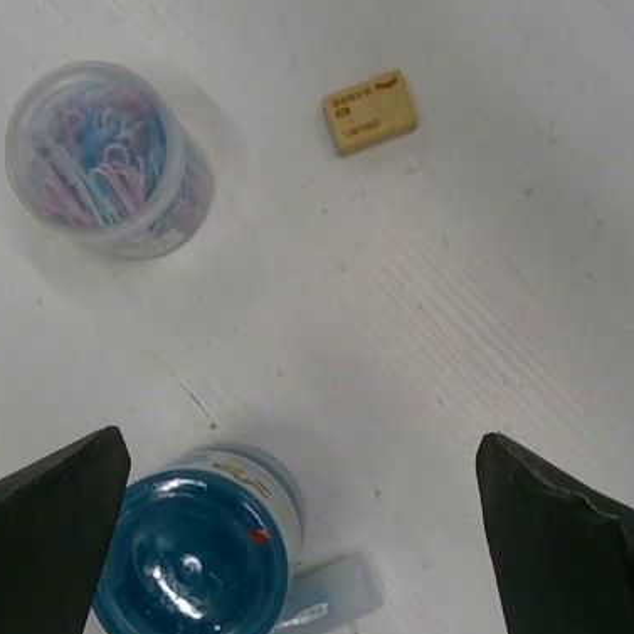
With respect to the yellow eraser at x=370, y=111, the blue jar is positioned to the left in the frame.
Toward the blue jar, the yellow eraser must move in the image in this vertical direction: down.
